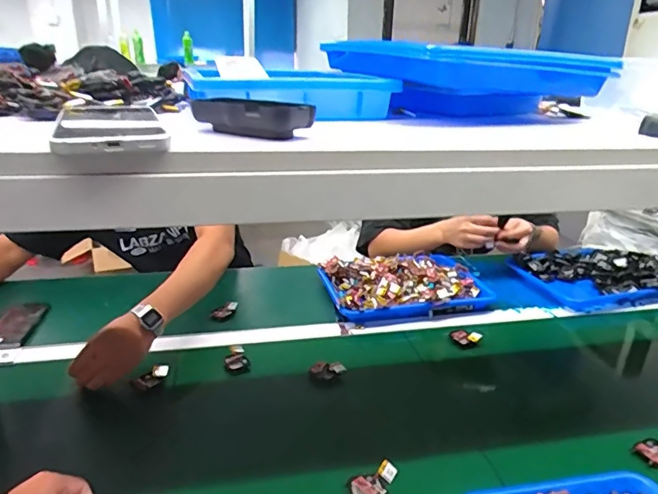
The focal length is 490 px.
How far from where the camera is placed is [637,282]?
1.057m

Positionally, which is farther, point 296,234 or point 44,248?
point 296,234

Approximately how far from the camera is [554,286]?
1082 mm

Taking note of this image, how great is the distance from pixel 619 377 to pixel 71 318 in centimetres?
217.2

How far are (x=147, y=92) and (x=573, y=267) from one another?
99.0 cm

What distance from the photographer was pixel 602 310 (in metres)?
0.993

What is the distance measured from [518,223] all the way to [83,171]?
99.0cm

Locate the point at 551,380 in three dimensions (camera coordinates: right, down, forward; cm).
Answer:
(100.7, 60.6, 222.4)

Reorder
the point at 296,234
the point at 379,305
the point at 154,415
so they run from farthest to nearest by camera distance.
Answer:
the point at 296,234
the point at 379,305
the point at 154,415

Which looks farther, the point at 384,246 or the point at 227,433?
the point at 384,246

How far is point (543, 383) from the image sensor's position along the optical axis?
223.3 centimetres

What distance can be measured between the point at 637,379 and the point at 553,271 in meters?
1.378

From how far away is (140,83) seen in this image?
0.562 meters

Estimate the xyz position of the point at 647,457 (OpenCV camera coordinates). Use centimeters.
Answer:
(41.2, 27.3, 63.6)

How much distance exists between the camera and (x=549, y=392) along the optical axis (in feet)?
7.322

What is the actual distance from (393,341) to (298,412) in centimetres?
25.4

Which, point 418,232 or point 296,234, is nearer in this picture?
point 418,232

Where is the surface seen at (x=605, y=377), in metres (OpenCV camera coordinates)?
(1.218, 0.573, 2.162)

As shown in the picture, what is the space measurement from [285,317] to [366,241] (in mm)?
337

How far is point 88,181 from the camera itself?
1.129 ft

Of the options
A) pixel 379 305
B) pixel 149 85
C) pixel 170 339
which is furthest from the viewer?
pixel 379 305

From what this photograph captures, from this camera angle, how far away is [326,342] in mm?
899

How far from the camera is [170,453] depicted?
695 mm
